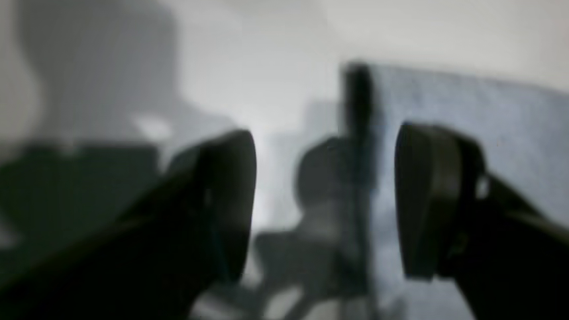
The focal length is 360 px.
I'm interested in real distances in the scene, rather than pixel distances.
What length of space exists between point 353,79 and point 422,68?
0.037 m

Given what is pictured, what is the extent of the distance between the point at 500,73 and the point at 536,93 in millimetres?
27

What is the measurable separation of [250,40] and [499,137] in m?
0.135

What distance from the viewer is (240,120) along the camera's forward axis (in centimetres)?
15.7

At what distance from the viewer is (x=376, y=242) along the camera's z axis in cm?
16.1

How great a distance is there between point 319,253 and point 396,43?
0.105 meters

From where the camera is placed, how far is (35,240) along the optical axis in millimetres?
147

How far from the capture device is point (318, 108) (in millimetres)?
162

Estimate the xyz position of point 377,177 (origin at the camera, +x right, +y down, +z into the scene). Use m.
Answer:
(0.043, 0.008, 0.163)

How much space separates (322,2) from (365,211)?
0.096 meters

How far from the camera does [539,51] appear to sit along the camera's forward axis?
0.617ft

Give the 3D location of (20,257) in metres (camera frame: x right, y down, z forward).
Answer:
(-0.097, 0.037, 0.146)

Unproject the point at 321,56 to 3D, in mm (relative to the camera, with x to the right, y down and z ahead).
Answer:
(17, -46, 163)

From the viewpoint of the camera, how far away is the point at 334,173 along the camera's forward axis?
16.0 cm

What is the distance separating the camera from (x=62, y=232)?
149mm

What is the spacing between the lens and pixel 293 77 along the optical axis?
161 mm

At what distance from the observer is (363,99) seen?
0.165m

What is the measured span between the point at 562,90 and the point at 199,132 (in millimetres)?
200
